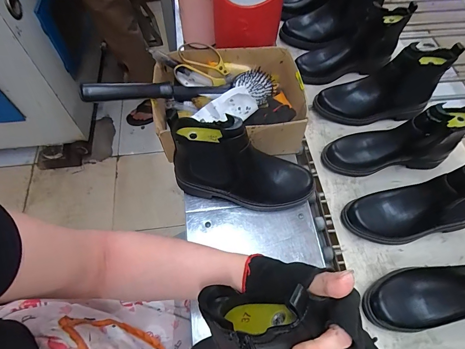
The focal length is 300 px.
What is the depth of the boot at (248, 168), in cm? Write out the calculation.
Edge pixels: (175, 147), (313, 178)
Real span across the view ~ 24.1 cm
Span in the image = sqrt((313 - 175)**2 + (178 - 147)**2) = 141 px
Distance from the camera = focal length * real span / span in the image = 300 * 24.1 / 141 = 51.3 cm
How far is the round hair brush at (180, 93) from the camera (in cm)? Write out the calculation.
Edge pixels: (83, 101), (276, 83)
Real span across the view ~ 36.2 cm
Span in the image = sqrt((276 - 83)**2 + (101 - 83)**2) = 194 px
Distance from the camera = focal length * real span / span in the image = 300 * 36.2 / 194 = 56.0 cm
